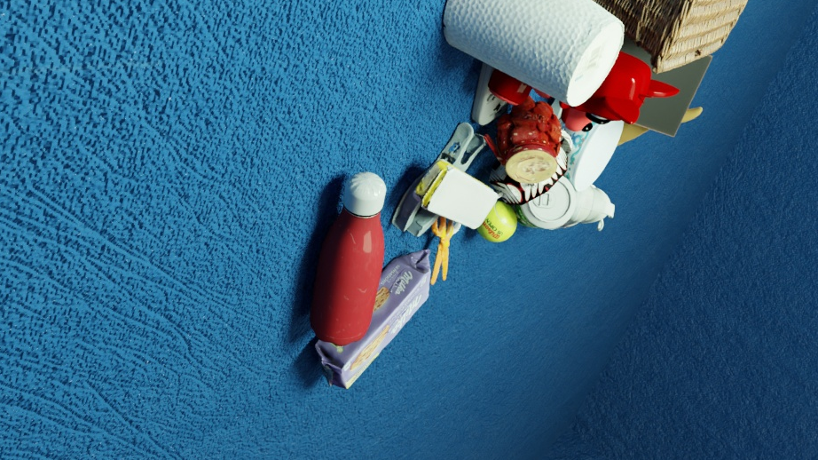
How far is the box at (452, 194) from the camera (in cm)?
107.6
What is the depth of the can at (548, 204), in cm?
129.3
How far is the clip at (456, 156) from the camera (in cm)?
109.3
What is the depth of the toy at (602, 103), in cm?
100.0
